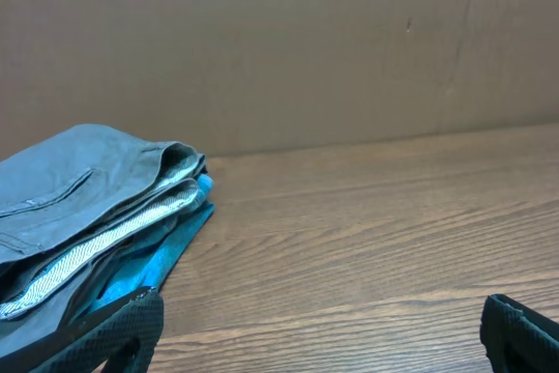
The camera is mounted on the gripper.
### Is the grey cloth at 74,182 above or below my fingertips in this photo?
above

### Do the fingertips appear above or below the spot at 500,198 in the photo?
below

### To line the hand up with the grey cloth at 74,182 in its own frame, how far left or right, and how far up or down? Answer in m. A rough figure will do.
left: 0.27, then down: 0.08

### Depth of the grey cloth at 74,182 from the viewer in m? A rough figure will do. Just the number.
0.36

